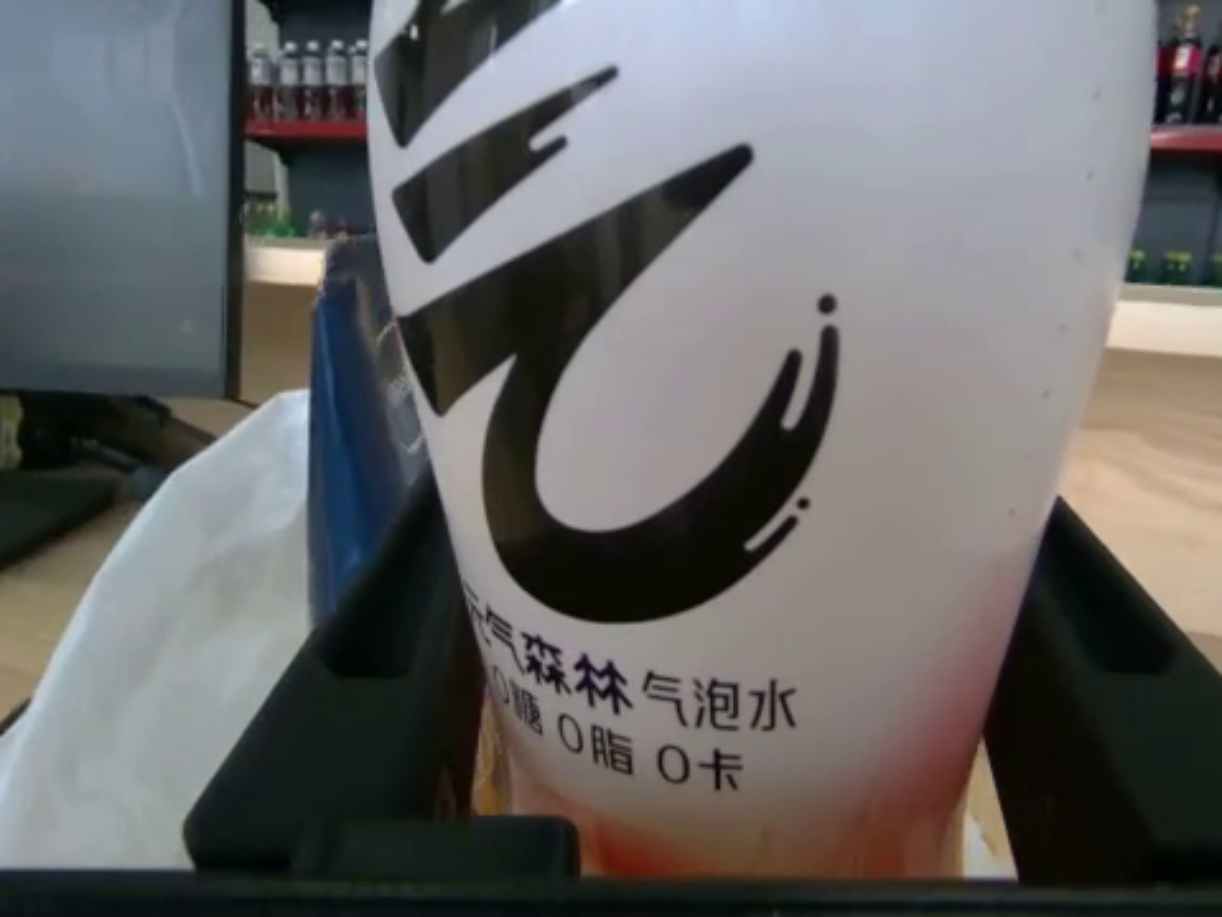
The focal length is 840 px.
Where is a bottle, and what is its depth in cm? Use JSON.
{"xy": [737, 383], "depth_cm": 6.0}
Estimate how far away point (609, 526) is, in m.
0.067
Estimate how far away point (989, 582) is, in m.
0.075
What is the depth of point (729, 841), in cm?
8.1
